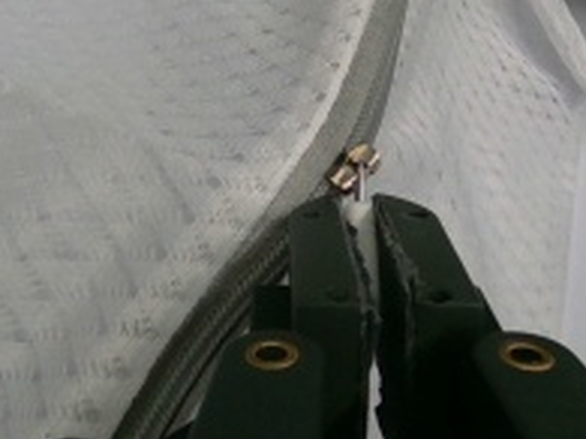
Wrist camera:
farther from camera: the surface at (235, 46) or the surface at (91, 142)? surface at (235, 46)
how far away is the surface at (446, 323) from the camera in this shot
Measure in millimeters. 75
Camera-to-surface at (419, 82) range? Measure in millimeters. 195
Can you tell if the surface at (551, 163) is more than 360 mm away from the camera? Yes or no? no
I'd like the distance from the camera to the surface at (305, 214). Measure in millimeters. 105
